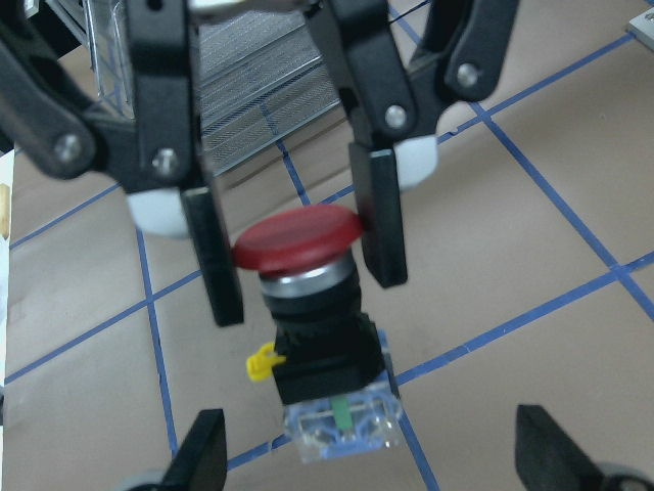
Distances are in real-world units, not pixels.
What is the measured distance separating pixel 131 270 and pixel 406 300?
0.39 m

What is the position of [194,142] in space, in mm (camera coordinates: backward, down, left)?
(-116, -26, 33)

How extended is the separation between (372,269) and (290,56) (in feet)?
2.09

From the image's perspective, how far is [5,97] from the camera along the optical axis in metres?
0.11

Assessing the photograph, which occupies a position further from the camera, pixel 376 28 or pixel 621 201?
pixel 621 201

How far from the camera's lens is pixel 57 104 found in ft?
0.36

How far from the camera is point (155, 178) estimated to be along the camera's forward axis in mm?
117

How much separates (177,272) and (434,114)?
1.813 feet

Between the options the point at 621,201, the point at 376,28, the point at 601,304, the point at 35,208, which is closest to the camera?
the point at 376,28

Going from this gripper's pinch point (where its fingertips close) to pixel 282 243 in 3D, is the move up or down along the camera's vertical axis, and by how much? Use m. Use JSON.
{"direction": "up", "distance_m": 0.059}

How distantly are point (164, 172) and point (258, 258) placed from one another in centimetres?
4.1

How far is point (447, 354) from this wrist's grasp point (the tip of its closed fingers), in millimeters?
316

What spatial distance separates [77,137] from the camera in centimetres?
11.1

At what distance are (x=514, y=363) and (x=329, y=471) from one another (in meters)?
0.20

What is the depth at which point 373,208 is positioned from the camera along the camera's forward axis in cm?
13.6

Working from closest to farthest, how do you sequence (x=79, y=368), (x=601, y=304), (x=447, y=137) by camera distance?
(x=601, y=304) < (x=447, y=137) < (x=79, y=368)

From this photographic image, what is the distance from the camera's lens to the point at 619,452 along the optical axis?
0.38 metres

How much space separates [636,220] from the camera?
1.481 ft

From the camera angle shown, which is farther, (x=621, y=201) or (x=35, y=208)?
(x=35, y=208)

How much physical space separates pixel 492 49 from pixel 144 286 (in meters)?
0.60

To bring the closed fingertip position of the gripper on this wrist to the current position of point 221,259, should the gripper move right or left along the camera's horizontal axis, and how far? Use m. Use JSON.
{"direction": "left", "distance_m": 0.042}

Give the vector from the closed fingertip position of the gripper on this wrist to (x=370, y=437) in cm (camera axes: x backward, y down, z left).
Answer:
(-0.5, 0.9, -0.2)

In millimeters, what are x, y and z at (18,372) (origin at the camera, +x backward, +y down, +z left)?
(-643, 171, 424)

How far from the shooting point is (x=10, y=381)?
2.105 ft

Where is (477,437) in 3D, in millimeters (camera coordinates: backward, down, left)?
(-416, 166, -130)

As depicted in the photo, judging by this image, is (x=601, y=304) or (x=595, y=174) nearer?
(x=601, y=304)

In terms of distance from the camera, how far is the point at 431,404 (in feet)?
1.45
